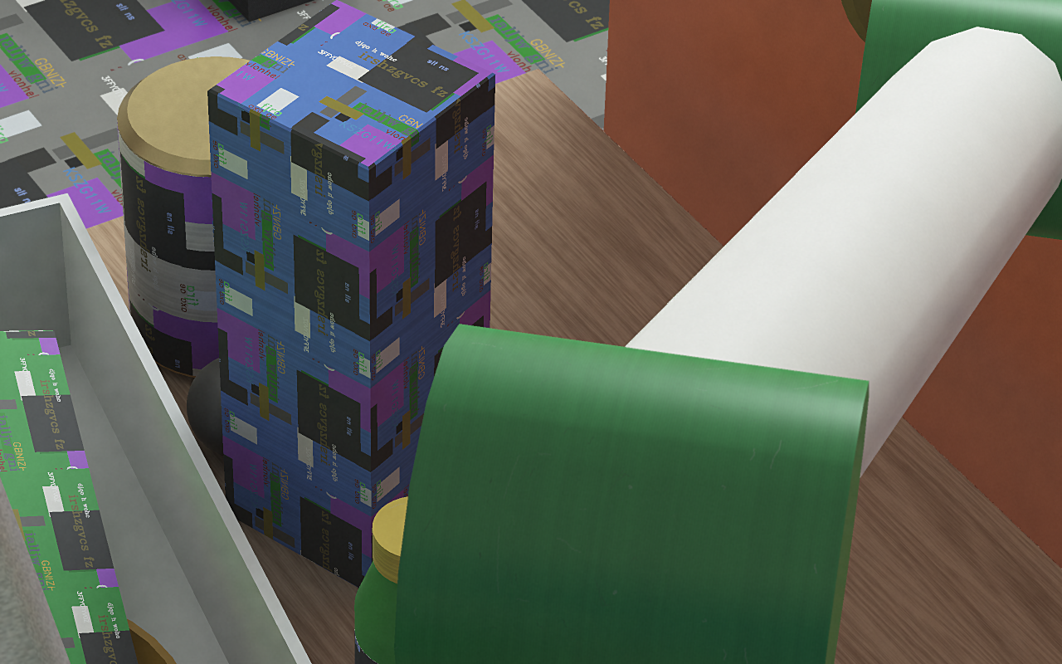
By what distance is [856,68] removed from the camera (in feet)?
4.607

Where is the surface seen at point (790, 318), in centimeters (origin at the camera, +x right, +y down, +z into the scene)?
(4.5, -0.2, 61.2)

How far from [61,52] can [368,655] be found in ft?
6.457

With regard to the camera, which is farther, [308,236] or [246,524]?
[246,524]

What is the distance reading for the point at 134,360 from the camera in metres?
1.286

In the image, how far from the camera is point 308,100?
1190 mm

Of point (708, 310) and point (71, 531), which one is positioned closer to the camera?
point (708, 310)

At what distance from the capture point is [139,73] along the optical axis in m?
3.054

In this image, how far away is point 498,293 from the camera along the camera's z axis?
1.427m

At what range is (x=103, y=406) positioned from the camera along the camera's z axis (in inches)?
53.57

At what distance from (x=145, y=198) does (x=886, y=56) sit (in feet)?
1.769

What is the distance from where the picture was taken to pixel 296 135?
1177 mm

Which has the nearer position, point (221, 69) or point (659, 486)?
point (659, 486)

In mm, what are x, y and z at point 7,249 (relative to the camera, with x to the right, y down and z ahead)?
(-202, -32, 1349)

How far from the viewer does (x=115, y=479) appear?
1332 millimetres

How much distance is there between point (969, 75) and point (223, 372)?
529 mm

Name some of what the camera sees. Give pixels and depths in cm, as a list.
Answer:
- box [342,268]: 119.9 cm

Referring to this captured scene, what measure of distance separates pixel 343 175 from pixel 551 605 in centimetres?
64.7
